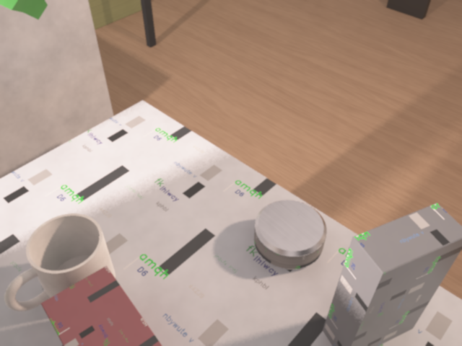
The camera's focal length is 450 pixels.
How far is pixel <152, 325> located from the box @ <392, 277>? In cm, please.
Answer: about 25.8 cm
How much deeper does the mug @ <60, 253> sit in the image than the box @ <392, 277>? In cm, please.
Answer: about 16.8 cm
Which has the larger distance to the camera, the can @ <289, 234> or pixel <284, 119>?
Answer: pixel <284, 119>
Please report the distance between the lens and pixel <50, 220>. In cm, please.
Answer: about 48.3 cm
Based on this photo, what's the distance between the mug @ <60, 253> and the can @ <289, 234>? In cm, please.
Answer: about 26.4 cm
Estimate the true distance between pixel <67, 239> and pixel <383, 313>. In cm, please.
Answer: about 34.3 cm
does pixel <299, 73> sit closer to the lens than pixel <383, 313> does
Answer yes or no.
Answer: no
